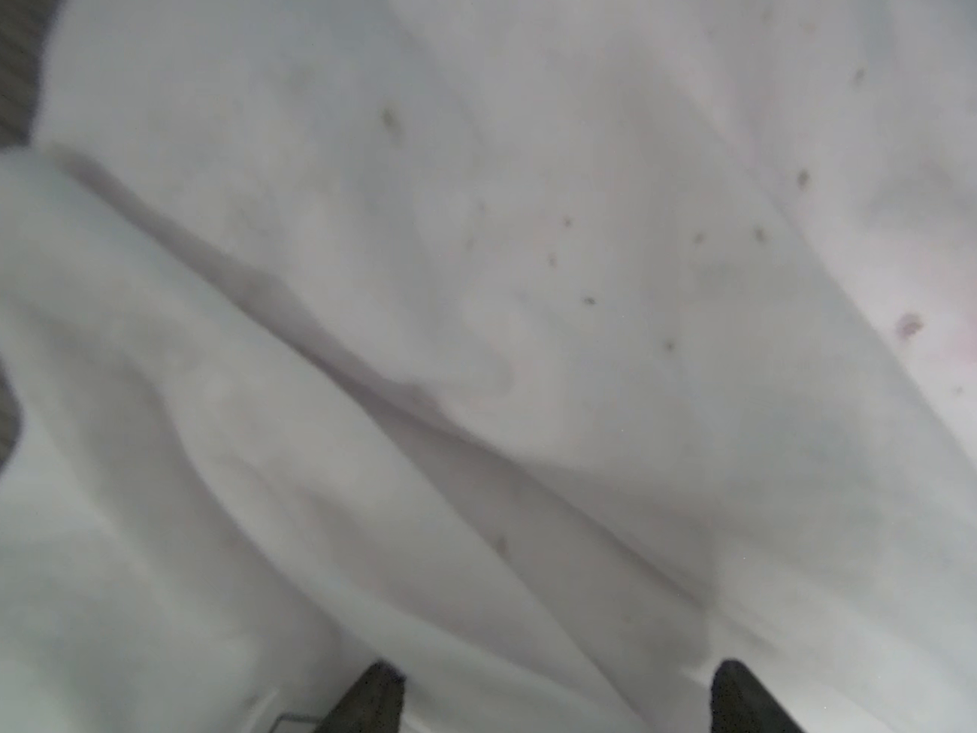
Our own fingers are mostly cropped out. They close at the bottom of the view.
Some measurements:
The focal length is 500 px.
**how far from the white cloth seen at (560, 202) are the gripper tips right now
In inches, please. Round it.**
I estimate 3 in.

